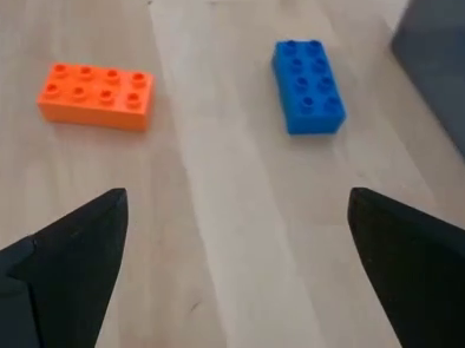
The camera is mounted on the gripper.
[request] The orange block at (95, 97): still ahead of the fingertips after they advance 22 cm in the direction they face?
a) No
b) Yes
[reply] a
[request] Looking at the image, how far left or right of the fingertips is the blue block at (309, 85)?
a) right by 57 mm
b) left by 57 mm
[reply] a
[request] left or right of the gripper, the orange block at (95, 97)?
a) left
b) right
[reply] a
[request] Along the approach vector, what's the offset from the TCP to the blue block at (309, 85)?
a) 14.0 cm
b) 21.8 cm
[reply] a
